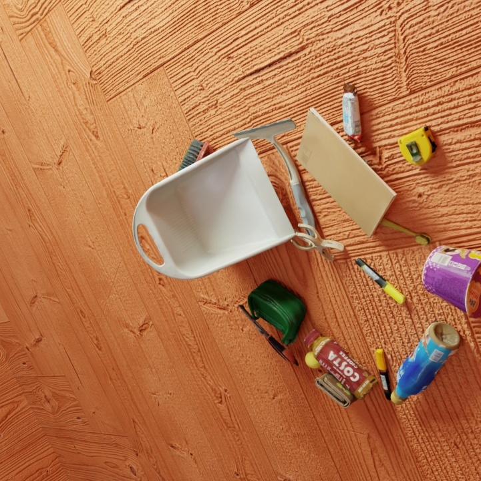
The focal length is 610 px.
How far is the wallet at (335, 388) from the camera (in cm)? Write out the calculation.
Edges: (319, 376), (350, 405)
Real size parallel to the image plane ≈ 9.0 cm
Size in the image = √((350 - 319)² + (405 - 376)²) = 42 px
Distance = focal length · real size / size in the image = 610 · 9.0 / 42 = 130.7 cm
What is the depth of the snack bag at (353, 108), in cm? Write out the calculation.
Edges: (346, 82), (354, 140)
Real size parallel to the image plane ≈ 10.0 cm
Size in the image = √((354 - 346)² + (140 - 82)²) = 59 px
Distance = focal length · real size / size in the image = 610 · 10.0 / 59 = 103.4 cm
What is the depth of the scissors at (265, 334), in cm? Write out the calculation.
Edges: (238, 307), (296, 365)
Real size parallel to the image plane ≈ 18.3 cm
Size in the image = √((296 - 238)² + (365 - 307)²) = 82 px
Distance = focal length · real size / size in the image = 610 · 18.3 / 82 = 136.1 cm
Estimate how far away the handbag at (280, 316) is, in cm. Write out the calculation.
Edges: (250, 292), (297, 334)
Real size parallel to the image plane ≈ 14.0 cm
Size in the image = √((297 - 250)² + (334 - 292)²) = 63 px
Distance = focal length · real size / size in the image = 610 · 14.0 / 63 = 135.6 cm
